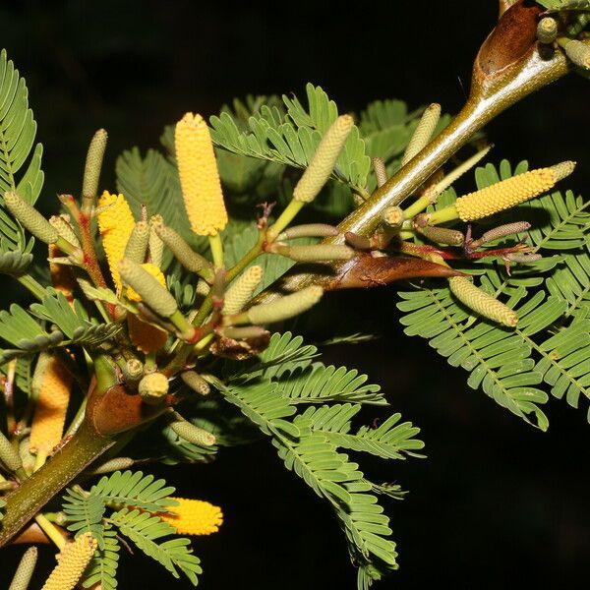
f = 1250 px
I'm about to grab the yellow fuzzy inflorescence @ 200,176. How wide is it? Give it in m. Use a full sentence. From the image, the width of the yellow fuzzy inflorescence @ 200,176 is estimated at 0.009 m.
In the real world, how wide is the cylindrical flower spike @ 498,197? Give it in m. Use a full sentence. The cylindrical flower spike @ 498,197 measures 0.007 m across.
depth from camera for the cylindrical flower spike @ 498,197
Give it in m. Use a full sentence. From the viewpoint of this photo, the cylindrical flower spike @ 498,197 is 0.306 m away.
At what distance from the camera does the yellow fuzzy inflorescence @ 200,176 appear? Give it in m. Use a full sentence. In camera coordinates, the yellow fuzzy inflorescence @ 200,176 has a depth of 0.276 m.
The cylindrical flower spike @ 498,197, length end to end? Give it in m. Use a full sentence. At its longest, the cylindrical flower spike @ 498,197 measures roughly 0.035 m.
